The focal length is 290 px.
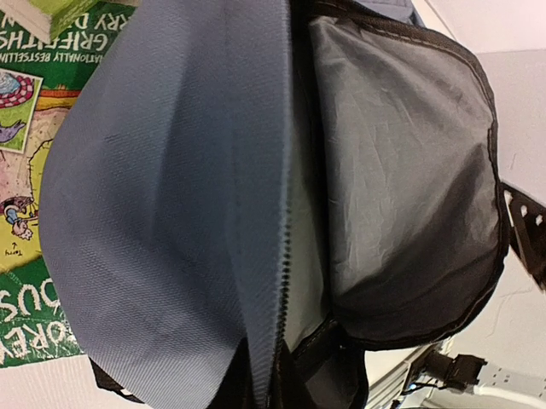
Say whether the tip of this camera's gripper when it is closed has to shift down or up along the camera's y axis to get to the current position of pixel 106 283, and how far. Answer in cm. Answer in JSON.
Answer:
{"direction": "up", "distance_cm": 1.9}

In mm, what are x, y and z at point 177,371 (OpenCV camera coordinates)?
(-36, 70, 100)

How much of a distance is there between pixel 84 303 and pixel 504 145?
2.775 feet

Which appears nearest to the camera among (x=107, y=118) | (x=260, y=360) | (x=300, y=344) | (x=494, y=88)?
(x=260, y=360)

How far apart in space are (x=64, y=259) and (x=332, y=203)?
7.09 inches

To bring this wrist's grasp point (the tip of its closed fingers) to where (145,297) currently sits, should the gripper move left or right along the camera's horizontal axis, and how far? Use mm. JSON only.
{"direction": "left", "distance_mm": 47}

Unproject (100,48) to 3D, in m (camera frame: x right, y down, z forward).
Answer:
(-0.087, -0.079, 0.122)

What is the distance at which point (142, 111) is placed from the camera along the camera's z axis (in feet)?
0.31

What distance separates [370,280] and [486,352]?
684mm

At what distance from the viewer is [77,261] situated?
98mm

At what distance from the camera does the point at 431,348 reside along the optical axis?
54.0cm

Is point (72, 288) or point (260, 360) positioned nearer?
point (260, 360)

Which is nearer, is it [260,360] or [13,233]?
[260,360]

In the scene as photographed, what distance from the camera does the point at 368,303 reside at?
0.25 metres

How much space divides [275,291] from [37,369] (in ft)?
0.62

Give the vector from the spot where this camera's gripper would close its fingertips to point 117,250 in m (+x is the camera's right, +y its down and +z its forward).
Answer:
(-0.057, -0.032, 0.007)

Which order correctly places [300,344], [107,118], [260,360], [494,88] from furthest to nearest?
[494,88]
[300,344]
[107,118]
[260,360]

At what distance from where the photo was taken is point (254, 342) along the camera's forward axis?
72 mm

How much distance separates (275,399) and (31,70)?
168 mm

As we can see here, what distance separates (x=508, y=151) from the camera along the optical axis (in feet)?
1.81

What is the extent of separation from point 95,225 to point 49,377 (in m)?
0.14

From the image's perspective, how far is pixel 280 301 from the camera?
0.07m

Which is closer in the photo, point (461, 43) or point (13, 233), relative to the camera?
point (13, 233)

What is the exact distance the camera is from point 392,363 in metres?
0.45

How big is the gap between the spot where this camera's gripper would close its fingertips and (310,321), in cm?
16.1

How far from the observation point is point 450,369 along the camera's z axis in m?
0.47

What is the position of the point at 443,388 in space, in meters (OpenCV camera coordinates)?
(0.391, 0.416, 0.463)
